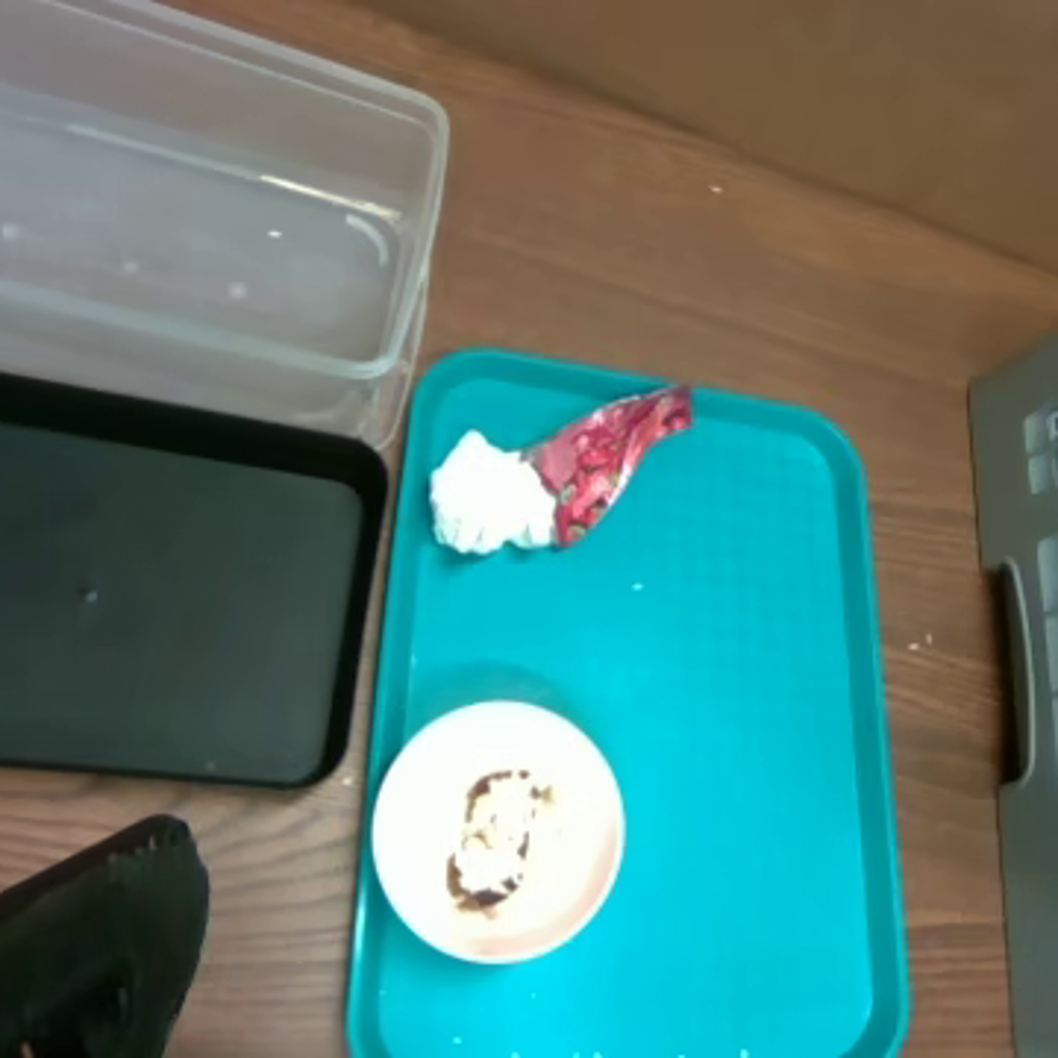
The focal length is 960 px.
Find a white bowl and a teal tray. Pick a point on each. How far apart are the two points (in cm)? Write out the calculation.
White bowl: pixel (495, 736), depth: about 48.3 cm
Teal tray: pixel (683, 630), depth: about 58.0 cm
Offset across the image: about 10.6 cm
Depth offset = 58.0 - 48.3 = 9.7 cm
Distance = sqrt(offset across the image^2 + depth offset^2) = sqrt(10.6^2 + 9.7^2) = 14.4 cm
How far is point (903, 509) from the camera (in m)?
0.676
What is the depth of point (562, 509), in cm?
55.5
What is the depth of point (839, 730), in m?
0.594
